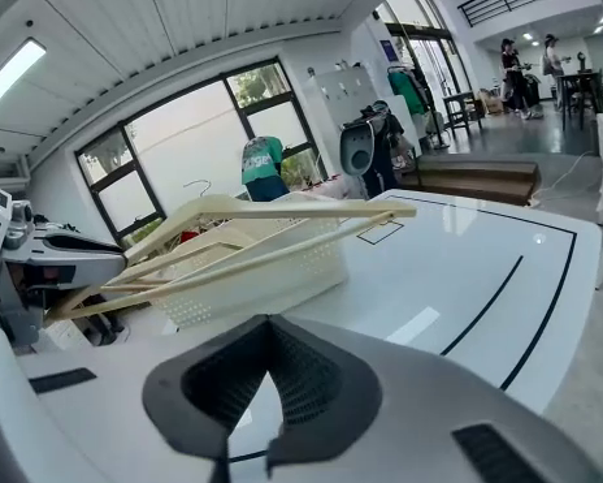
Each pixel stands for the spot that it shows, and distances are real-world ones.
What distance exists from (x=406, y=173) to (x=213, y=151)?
8.866ft

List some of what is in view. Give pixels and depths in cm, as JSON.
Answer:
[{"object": "container", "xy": [273, 272], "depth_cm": 30.2}]

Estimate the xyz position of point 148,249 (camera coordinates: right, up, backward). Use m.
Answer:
(-0.178, -0.013, -0.190)

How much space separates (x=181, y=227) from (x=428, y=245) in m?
0.417

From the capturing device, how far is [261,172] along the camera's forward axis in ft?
5.320

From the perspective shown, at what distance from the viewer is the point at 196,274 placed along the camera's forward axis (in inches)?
10.20

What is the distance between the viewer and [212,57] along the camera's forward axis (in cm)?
179.6

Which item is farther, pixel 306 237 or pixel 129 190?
pixel 129 190

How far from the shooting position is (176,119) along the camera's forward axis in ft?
7.129

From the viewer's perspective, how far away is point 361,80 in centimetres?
218.9

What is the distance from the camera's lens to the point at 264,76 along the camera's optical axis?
94.26 inches

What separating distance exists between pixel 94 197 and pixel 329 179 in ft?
12.161

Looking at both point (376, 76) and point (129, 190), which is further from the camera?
point (376, 76)

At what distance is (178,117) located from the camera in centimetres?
218.1

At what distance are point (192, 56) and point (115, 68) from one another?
3.361 ft

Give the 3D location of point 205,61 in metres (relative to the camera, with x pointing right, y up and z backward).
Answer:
(-1.233, 2.451, -1.835)

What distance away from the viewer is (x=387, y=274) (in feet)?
1.114

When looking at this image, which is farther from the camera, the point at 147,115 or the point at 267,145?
the point at 147,115
